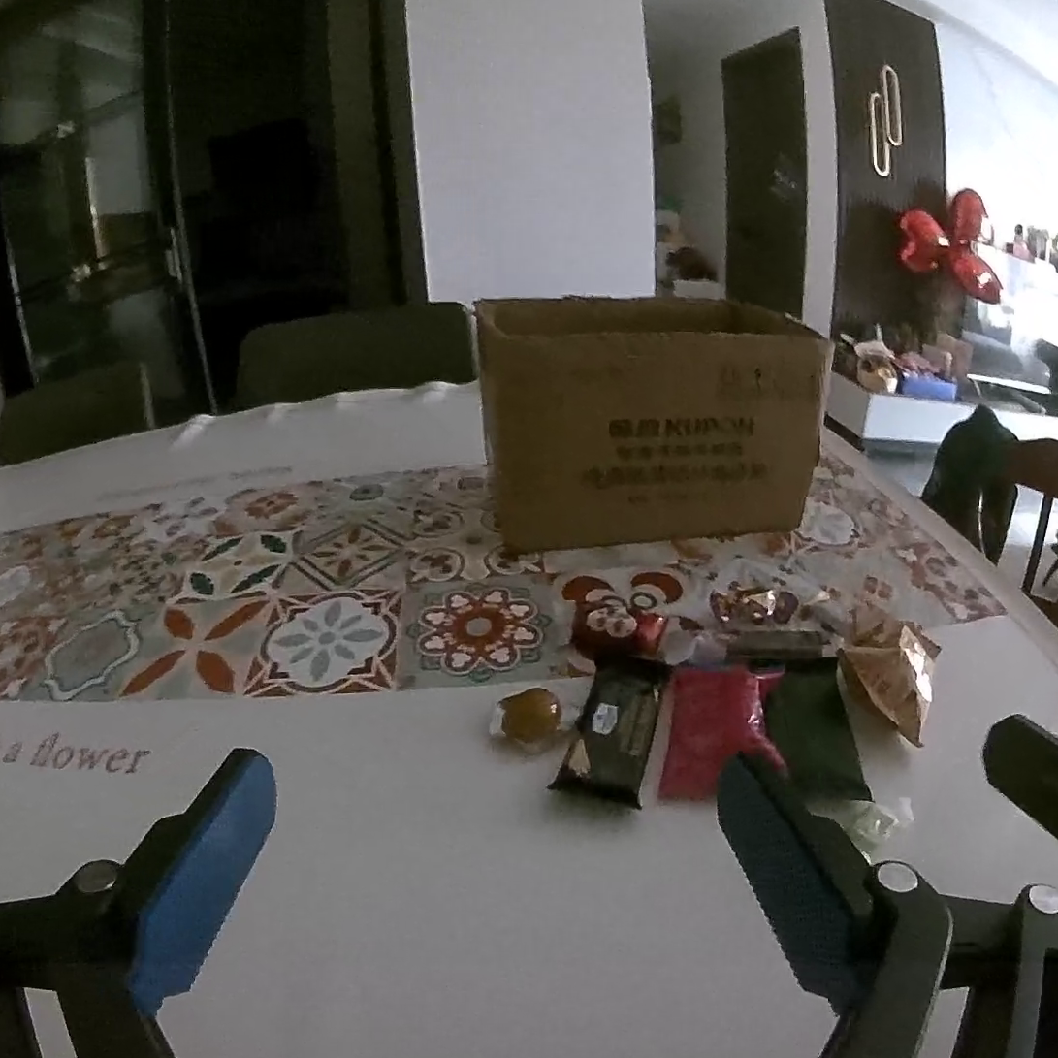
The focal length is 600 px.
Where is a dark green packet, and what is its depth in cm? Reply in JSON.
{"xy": [607, 756], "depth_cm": 24.8}
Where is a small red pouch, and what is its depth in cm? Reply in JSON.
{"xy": [715, 721], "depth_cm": 24.6}
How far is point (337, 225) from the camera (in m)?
1.38
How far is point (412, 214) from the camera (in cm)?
124.1
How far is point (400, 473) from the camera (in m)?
0.53
